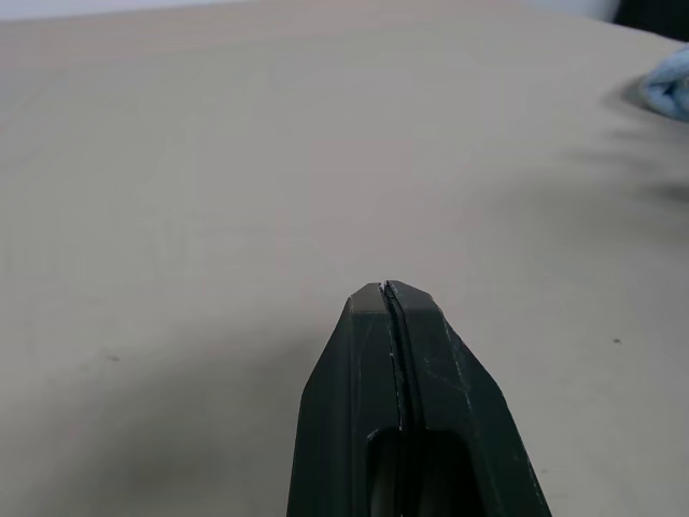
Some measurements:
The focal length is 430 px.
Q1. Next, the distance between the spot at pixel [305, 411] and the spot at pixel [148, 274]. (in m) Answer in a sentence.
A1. The actual distance between the spot at pixel [305, 411] and the spot at pixel [148, 274] is close to 0.126 meters.

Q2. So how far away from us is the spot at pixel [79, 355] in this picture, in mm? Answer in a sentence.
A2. The depth of the spot at pixel [79, 355] is 136 millimeters.

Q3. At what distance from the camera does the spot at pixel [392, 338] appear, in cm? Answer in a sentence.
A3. Relative to the camera, the spot at pixel [392, 338] sits at a depth of 7.2 centimeters.

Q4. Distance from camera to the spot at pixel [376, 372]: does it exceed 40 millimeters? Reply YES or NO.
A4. YES

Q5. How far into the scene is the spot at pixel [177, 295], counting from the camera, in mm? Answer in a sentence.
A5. The spot at pixel [177, 295] sits 157 millimeters from the camera.

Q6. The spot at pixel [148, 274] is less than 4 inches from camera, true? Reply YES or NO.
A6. NO

